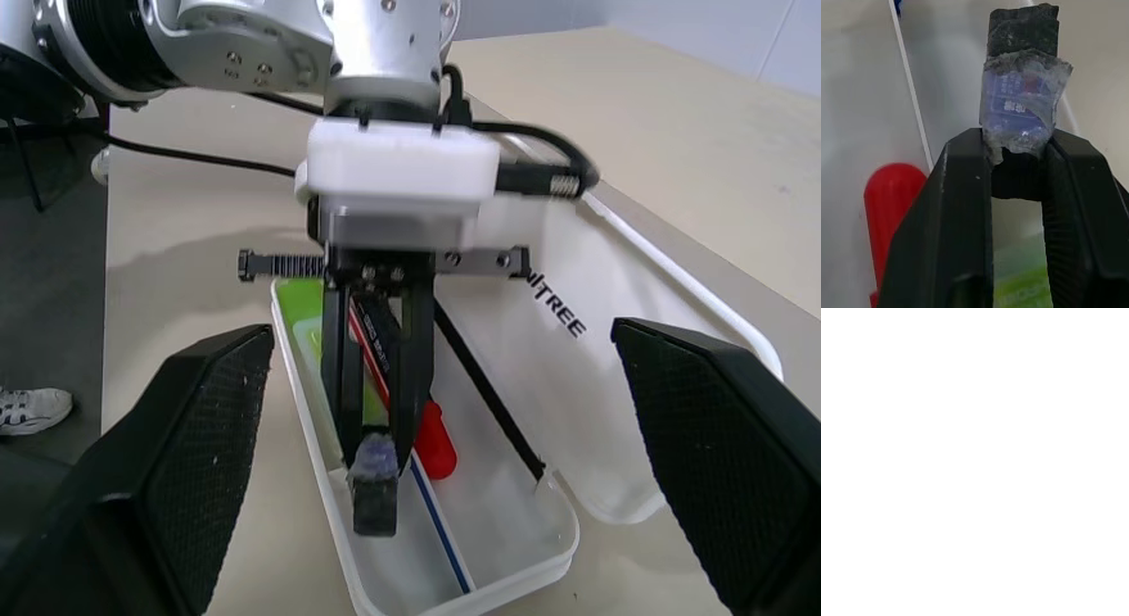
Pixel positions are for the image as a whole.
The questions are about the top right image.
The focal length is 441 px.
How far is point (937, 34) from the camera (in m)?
0.125
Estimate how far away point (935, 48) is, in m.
0.124
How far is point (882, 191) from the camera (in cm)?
10.6
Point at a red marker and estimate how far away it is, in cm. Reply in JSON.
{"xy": [890, 203], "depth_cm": 10.5}
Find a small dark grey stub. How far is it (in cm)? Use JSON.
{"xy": [1020, 63], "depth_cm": 9.2}
